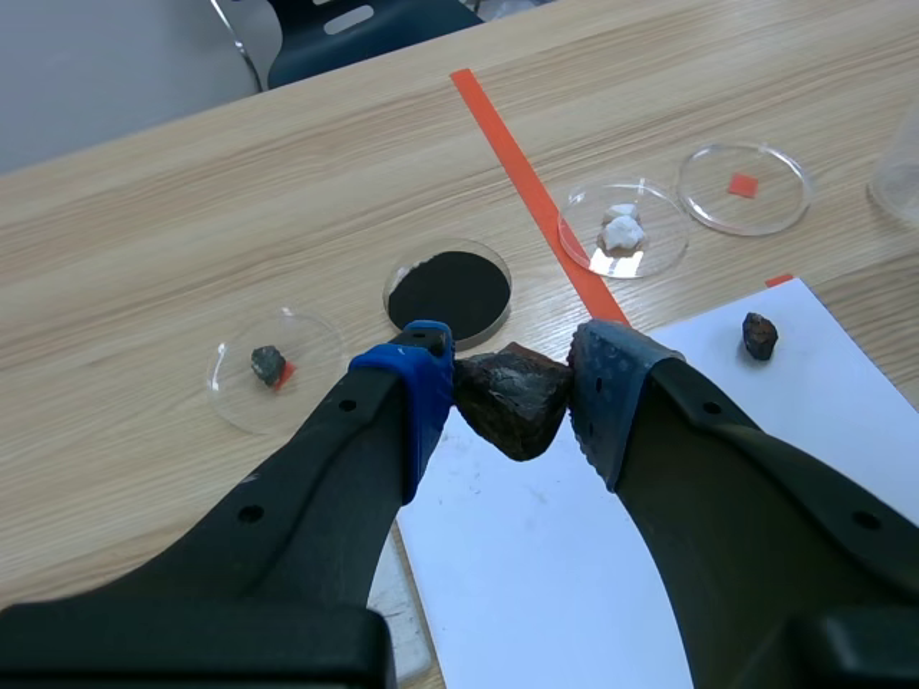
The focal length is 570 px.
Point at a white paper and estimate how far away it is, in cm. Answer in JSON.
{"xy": [540, 587], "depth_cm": 29.0}
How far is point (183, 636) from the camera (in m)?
0.050
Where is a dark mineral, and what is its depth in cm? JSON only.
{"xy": [511, 391], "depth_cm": 13.3}
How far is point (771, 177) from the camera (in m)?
0.416
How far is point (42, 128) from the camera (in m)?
1.170
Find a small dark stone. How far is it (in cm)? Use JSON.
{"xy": [761, 336], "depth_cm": 33.0}
